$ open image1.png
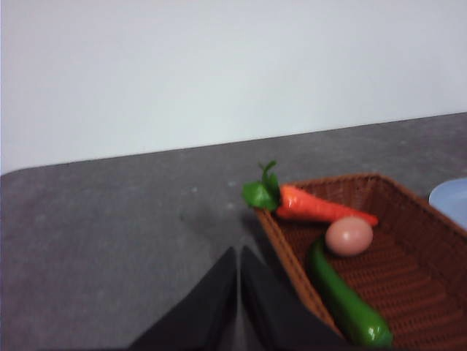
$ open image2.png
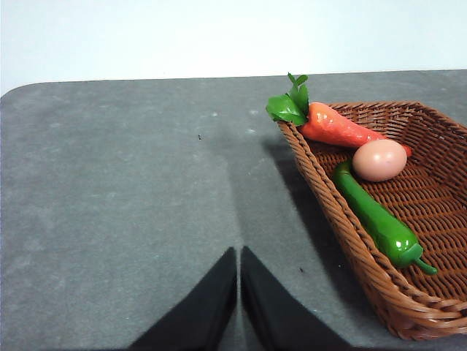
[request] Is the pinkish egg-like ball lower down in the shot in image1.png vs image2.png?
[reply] yes
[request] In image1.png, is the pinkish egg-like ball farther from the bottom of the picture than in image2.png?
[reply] no
